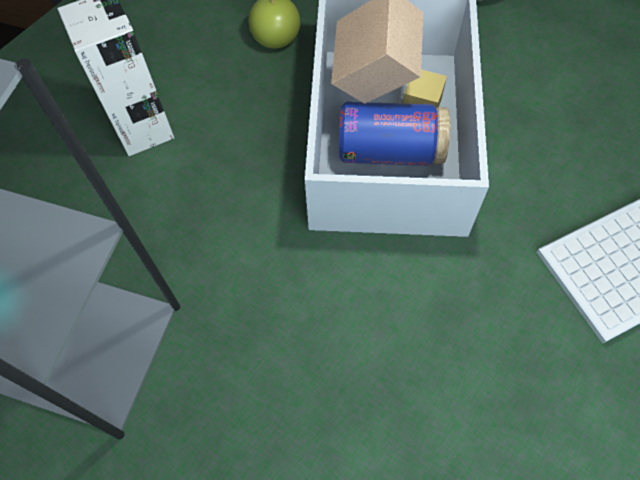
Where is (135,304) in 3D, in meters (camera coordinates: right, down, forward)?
(-0.221, 0.077, 0.764)

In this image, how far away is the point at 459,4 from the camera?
842mm

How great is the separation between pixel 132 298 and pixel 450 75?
532 millimetres

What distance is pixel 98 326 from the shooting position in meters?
0.753

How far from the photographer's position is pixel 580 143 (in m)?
0.859

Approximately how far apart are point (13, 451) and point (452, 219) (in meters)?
0.558

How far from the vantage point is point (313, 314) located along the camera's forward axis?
0.759 m

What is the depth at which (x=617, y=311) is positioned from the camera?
0.735 meters

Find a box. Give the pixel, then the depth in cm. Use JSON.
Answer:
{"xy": [378, 48], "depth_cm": 71.8}

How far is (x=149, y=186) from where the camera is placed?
84.3 cm

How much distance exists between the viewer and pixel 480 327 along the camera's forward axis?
0.748m

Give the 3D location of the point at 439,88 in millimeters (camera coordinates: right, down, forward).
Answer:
(158, -200, 843)

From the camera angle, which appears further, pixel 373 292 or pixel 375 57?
pixel 373 292

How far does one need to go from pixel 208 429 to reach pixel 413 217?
13.30 inches

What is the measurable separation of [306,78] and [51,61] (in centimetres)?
37.9

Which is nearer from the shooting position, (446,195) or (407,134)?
(446,195)

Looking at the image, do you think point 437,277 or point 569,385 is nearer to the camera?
point 569,385

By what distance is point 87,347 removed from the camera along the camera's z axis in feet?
2.433
